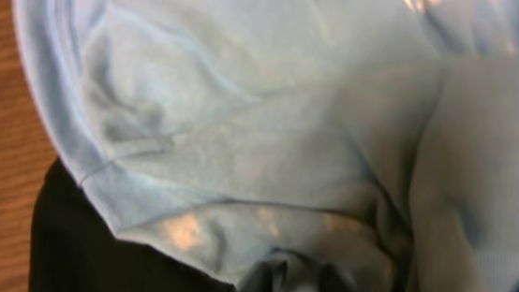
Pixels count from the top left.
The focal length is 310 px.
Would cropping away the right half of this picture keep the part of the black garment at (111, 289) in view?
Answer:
yes
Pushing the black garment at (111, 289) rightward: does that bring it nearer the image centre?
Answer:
yes
